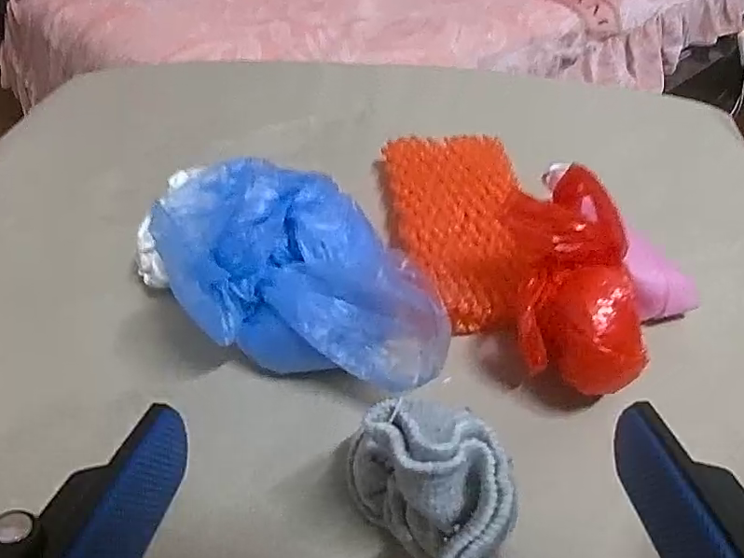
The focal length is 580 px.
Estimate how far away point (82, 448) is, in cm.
18.3
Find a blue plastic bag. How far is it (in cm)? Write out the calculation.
Location: (296, 278)
Edges: (239, 352), (362, 209)
Apparent size = √((362 − 239)² + (352 − 209)²) = 189 px
True size ≈ 7.0 cm
Distance from the camera = focal length × true size ÷ apparent size = 580 × 7.0 ÷ 189 = 21.5 cm
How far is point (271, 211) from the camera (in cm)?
20.2
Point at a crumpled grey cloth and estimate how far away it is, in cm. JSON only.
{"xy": [440, 488], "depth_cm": 12.7}
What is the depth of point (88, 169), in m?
0.326
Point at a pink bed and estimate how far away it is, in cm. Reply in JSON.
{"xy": [398, 12], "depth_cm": 71.4}
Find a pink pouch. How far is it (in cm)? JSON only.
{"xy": [664, 287], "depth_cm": 22.9}
